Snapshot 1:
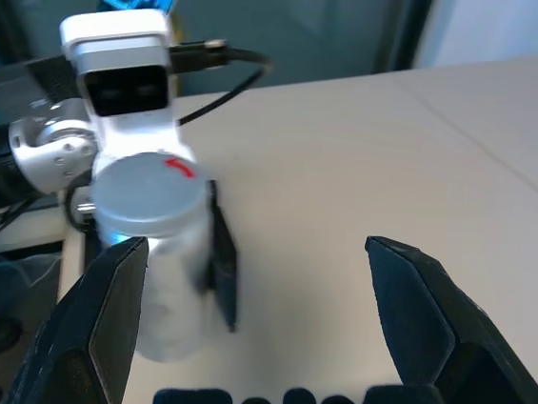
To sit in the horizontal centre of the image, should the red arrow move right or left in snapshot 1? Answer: right
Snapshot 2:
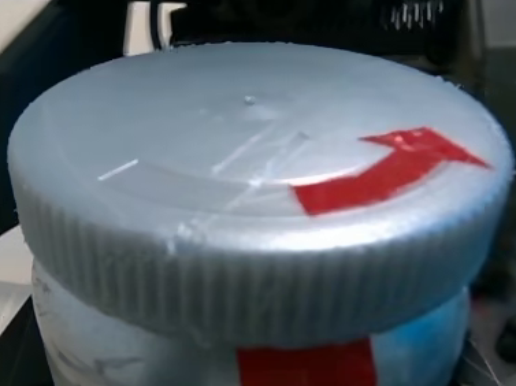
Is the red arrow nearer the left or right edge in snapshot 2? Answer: right
